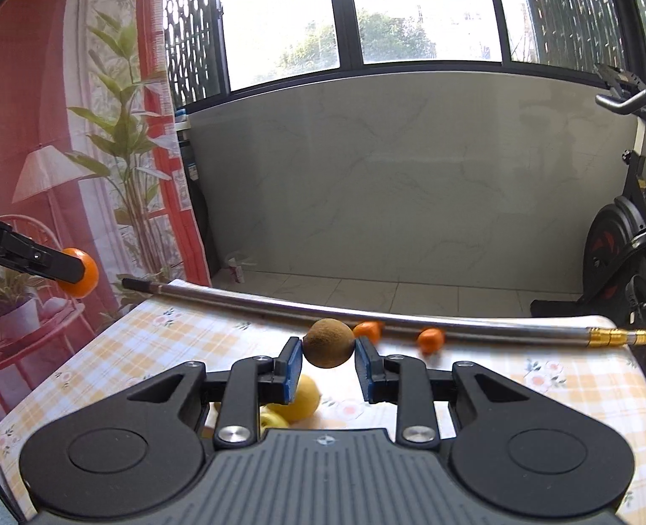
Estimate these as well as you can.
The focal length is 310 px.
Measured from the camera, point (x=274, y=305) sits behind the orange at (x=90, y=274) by 333 millimetres.
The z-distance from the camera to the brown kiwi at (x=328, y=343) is 128 millimetres.
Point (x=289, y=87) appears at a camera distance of 1273 millimetres.
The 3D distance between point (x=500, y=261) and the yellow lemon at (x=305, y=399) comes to 1247 millimetres.
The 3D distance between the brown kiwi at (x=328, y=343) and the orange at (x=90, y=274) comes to 167 millimetres.
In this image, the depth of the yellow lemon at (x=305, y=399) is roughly 298 millimetres.
